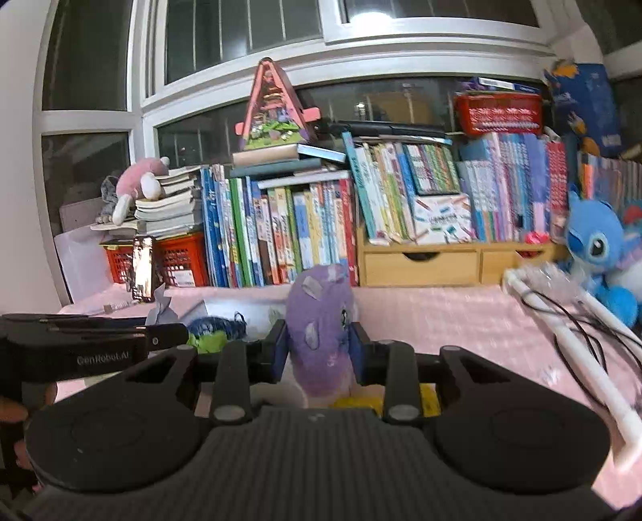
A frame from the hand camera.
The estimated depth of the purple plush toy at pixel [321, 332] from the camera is 126 mm.
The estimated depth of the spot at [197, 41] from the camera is 813 mm.
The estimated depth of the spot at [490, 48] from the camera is 529 mm.
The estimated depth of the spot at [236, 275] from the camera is 692 mm.
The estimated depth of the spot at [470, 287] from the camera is 541 mm.
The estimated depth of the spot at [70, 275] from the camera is 616 mm.
